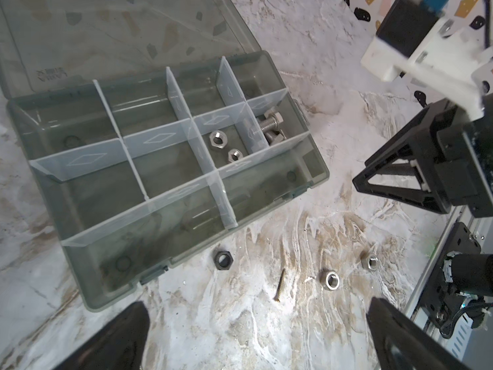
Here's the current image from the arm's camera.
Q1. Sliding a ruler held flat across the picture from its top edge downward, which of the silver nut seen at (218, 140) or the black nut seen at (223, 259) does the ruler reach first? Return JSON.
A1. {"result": "the silver nut"}

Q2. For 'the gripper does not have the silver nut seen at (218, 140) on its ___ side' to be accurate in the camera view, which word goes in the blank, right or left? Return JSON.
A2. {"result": "right"}

